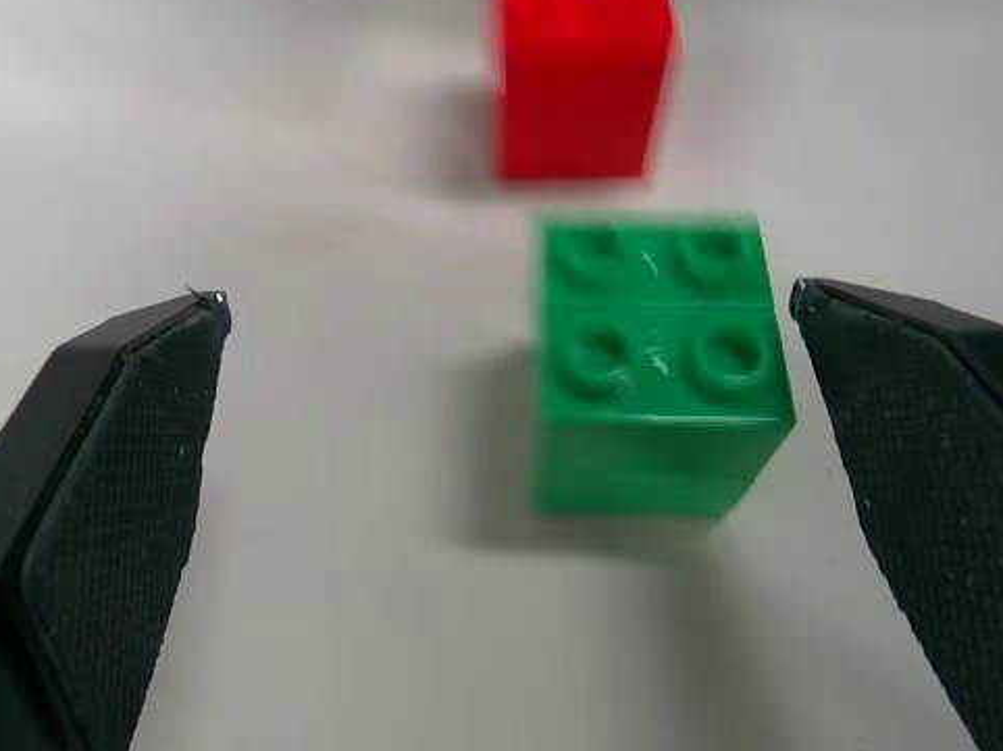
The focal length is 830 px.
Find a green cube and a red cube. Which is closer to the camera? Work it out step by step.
Green cube: pixel (664, 396), depth ≈ 9.9 cm
Red cube: pixel (587, 36), depth ≈ 13.2 cm
Depths: 9.9 < 13.2
Answer: green cube
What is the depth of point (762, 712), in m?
0.105
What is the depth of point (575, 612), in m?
0.116
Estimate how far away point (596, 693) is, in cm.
11.0
